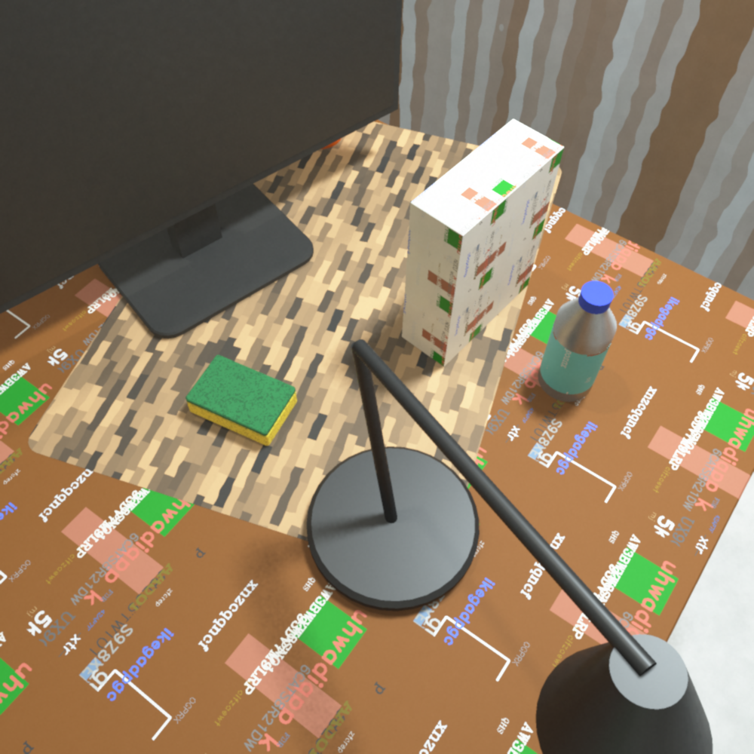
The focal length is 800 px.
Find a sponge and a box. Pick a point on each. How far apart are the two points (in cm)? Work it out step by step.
Sponge: at (242, 399), depth ≈ 81.9 cm
Box: at (476, 239), depth ≈ 73.6 cm
Offset in the image plane ≈ 27.4 cm
Depth offset = 81.9 - 73.6 = 8.3 cm
Distance = √(offset in the image plane² + depth offset²) = √(27.4² + 8.3²) = 28.6 cm
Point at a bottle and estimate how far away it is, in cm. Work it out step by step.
Pixel: (578, 344)
Edges: (551, 329), (606, 352)
Size in pixels = √((606 - 551)² + (352 - 329)²) = 60 px
Real size ≈ 5.8 cm
Distance = focal length × real size / size in pixels = 800 × 5.8 / 60 = 77.3 cm
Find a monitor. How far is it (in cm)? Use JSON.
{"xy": [174, 139], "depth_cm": 80.7}
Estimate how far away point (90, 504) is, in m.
0.782
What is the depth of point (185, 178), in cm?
85.2
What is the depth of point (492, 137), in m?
0.776
